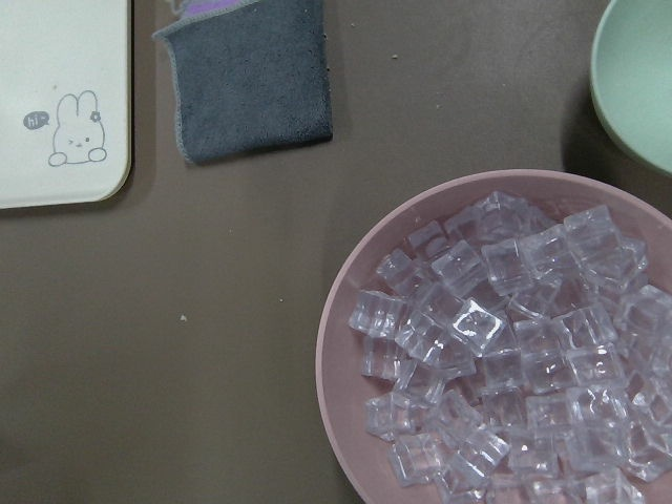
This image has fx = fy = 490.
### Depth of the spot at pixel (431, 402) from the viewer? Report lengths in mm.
approx. 285 millimeters

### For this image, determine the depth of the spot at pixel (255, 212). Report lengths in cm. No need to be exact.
approx. 38 centimeters

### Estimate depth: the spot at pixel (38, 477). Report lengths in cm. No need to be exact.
approx. 41 centimeters

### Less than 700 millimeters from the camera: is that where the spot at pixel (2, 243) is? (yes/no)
yes

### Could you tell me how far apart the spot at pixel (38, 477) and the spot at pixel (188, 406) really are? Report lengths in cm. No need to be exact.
approx. 16 centimeters

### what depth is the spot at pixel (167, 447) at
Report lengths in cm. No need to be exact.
approx. 39 centimeters

